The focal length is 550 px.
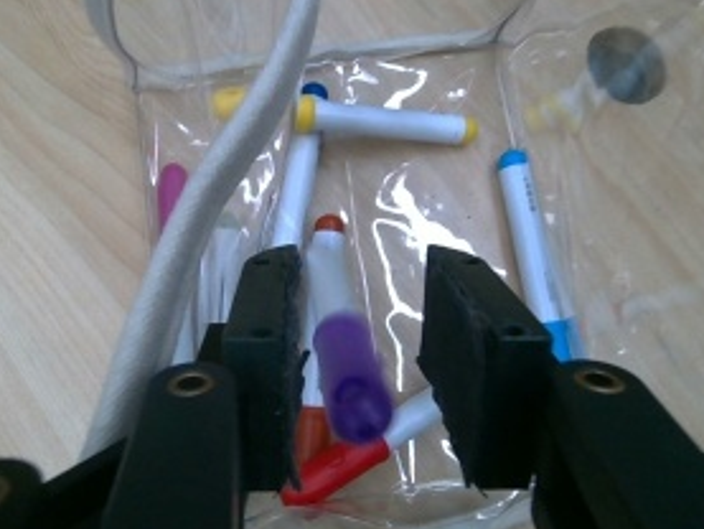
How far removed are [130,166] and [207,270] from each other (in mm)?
68

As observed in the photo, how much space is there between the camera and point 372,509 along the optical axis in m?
0.252

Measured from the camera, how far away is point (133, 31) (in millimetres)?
278

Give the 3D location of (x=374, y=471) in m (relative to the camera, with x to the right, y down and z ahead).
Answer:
(0.010, 0.095, 0.256)

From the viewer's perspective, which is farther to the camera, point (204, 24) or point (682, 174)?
point (682, 174)

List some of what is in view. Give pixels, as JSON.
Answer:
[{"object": "blurred purple-capped marker", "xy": [352, 372]}]

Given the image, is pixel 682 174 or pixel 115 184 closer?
pixel 115 184

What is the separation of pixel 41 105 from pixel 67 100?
0.012 m

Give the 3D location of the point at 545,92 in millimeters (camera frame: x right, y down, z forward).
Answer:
(106, -95, 312)

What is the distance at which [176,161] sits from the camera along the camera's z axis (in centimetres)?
26.8

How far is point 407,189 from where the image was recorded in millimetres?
286

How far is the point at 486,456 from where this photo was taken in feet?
0.270

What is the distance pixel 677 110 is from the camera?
1.065 ft

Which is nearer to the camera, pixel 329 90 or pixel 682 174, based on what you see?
pixel 329 90

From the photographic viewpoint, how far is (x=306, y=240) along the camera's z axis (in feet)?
0.874

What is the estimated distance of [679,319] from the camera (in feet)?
0.978

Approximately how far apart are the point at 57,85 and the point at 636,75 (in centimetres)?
31.7

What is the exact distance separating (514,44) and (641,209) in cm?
11.4
